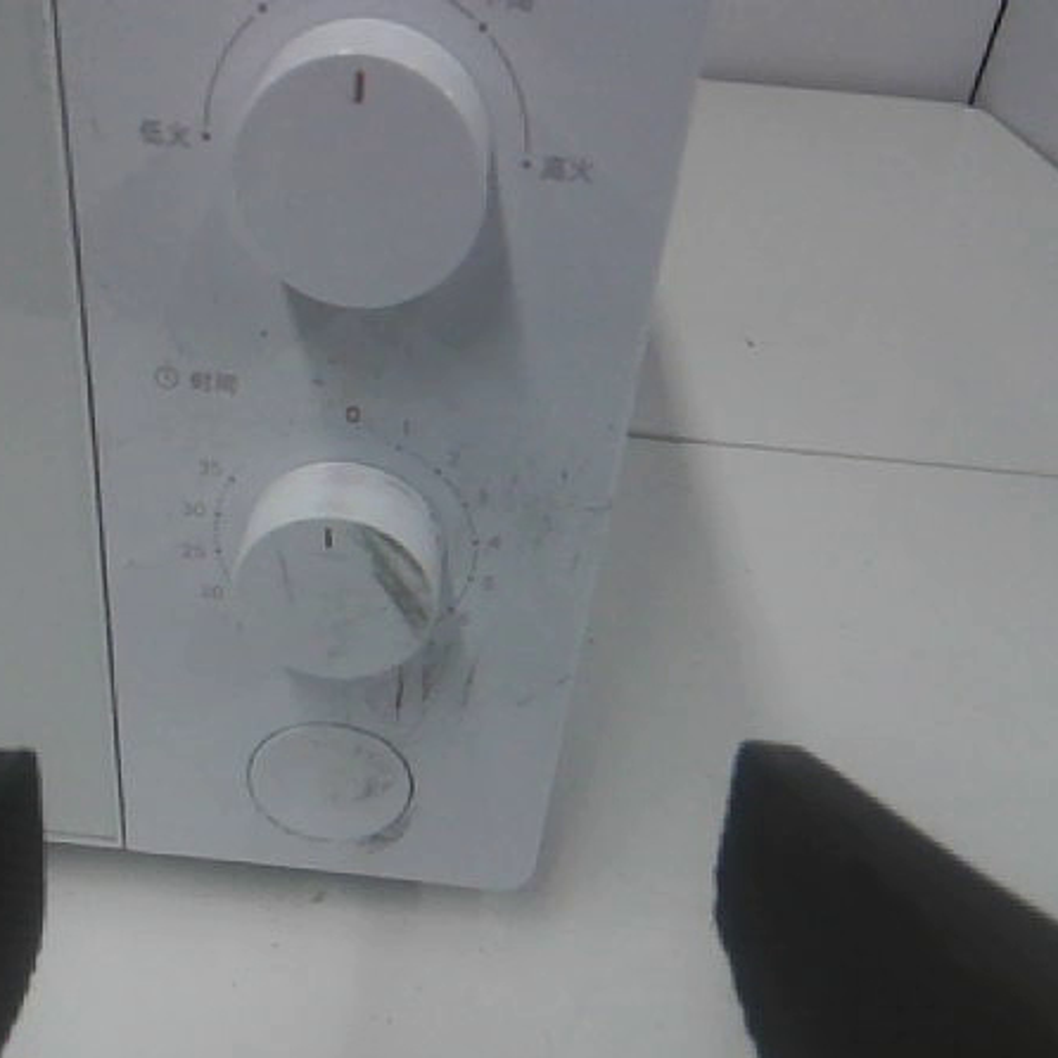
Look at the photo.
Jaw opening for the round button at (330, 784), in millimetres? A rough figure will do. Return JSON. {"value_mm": 35}
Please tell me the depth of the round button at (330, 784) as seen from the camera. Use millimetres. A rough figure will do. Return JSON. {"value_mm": 256}
